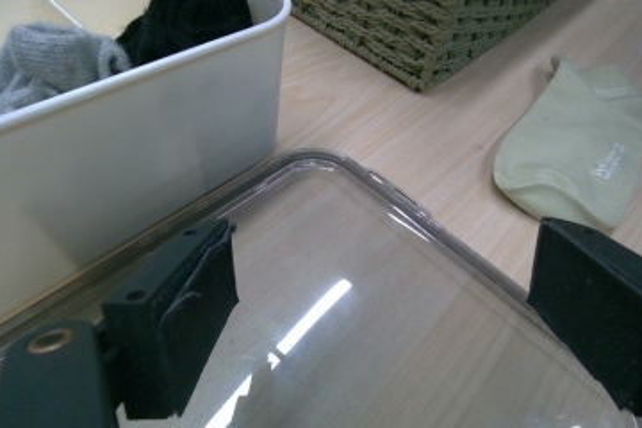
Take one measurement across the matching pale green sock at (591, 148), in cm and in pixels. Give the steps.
Real size ≈ 7.6 cm
Endpoints: (531, 110), (637, 178)
Size in pixels = sqrt((637 - 531)^2 + (178 - 110)^2) = 126 px
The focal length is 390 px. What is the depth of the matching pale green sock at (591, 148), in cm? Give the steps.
Distance = focal length * real size / size in pixels = 390 * 7.6 / 126 = 23.5 cm
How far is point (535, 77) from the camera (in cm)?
28.6
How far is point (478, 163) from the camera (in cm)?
22.2
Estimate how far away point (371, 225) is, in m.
0.184
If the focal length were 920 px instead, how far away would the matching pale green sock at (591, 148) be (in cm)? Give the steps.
Distance = focal length * real size / size in pixels = 920 * 7.6 / 126 = 55.5 cm
